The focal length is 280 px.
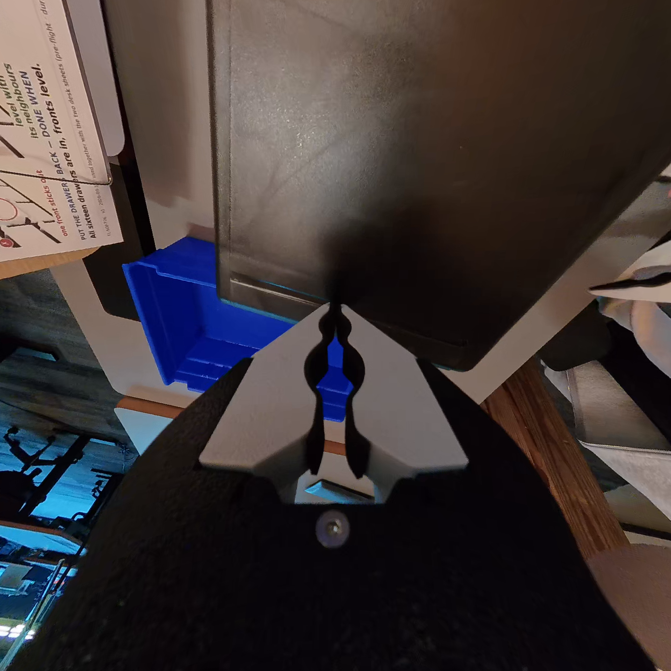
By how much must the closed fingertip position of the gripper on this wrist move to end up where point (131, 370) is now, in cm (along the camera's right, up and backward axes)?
(-42.9, -8.8, -44.1)

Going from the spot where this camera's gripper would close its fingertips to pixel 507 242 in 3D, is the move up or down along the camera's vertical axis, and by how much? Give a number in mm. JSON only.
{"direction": "up", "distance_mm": 25}

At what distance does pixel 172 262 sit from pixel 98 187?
0.298 feet

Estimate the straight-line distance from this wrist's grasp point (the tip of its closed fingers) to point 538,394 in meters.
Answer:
1.063

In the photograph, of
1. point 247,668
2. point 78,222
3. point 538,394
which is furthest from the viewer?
point 538,394

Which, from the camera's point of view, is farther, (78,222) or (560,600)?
(78,222)

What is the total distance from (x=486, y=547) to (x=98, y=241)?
0.339 m

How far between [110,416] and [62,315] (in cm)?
117.5

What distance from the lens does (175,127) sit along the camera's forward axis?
0.288m

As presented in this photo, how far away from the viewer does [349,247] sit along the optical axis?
128 mm

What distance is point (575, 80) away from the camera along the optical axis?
0.084m

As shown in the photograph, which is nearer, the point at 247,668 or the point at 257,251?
the point at 247,668

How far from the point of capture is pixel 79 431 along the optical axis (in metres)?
2.646

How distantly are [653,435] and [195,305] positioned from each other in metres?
0.793

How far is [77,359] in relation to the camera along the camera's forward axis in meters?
1.837

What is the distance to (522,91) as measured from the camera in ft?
0.285

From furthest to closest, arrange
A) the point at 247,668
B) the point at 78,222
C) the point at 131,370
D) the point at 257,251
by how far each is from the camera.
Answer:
the point at 131,370 → the point at 78,222 → the point at 257,251 → the point at 247,668

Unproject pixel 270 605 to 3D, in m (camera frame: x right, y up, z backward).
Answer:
(-0.010, -0.040, -0.041)

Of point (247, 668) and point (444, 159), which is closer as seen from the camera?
point (247, 668)

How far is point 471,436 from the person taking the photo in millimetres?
71

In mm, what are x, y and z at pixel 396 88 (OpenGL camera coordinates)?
(20, 79, -90)

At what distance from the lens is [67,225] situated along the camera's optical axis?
23.0 centimetres

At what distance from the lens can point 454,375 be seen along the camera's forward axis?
0.492 m

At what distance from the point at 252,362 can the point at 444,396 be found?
0.062 m

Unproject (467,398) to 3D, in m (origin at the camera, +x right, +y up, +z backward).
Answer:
(0.038, -0.018, -0.082)

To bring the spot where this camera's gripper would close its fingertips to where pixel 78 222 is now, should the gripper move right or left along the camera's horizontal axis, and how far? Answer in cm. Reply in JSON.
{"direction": "left", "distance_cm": 21.3}

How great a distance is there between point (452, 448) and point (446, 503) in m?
0.014
